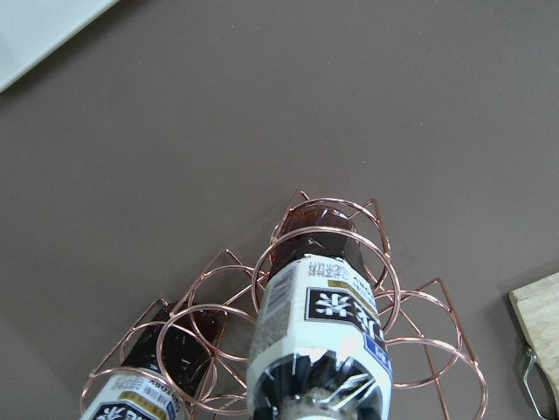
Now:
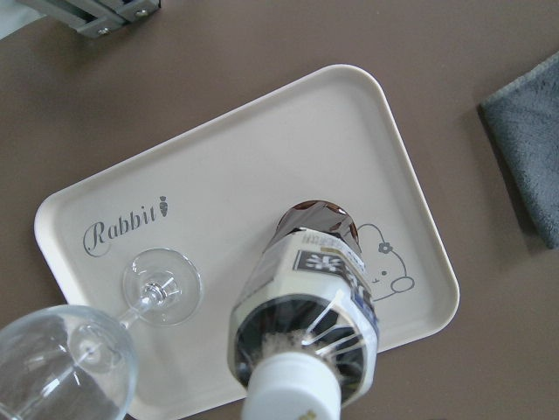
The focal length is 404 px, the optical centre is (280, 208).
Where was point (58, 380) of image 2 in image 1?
out of view
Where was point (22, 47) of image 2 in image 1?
out of view
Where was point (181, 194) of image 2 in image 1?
out of view
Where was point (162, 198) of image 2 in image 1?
out of view
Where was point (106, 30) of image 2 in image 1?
out of view
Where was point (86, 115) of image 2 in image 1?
out of view
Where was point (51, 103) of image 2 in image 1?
out of view
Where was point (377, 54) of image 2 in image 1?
out of view
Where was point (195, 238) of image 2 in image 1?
out of view
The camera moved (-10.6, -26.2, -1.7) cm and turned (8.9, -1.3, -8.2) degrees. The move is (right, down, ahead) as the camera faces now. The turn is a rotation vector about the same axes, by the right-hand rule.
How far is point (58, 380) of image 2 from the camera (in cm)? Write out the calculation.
Same point in image 1: out of view, so can't triangulate
Estimated depth: about 17.1 cm
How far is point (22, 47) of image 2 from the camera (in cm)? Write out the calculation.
Same point in image 1: out of view, so can't triangulate
Estimated depth: about 32.9 cm
